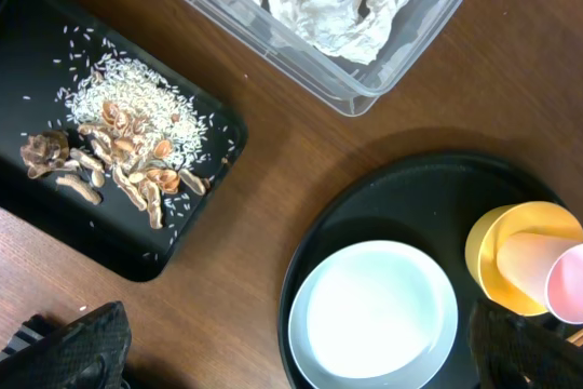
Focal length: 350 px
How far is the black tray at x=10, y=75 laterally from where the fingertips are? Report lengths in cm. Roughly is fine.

The left/right displacement of the black tray at x=10, y=75 relative to the tool tip is 28 centimetres to the left.

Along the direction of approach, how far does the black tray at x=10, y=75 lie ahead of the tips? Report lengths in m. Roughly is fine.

Looking down the gripper's axis, the fingertips are behind the black tray at x=10, y=75 by 0.27 metres.

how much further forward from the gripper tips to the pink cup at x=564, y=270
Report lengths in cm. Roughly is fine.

Along the tool axis, the pink cup at x=564, y=270 sits beyond the tool tip by 18 centimetres.

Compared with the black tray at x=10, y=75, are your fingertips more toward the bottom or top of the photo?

The fingertips are nearer the bottom of the photo than the black tray at x=10, y=75.

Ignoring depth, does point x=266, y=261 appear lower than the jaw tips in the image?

No.

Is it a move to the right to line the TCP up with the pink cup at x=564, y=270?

Yes

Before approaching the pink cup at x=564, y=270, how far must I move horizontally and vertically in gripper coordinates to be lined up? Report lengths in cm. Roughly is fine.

The alignment correction needed for the pink cup at x=564, y=270 in the gripper's frame is 24 centimetres to the right and 13 centimetres down.

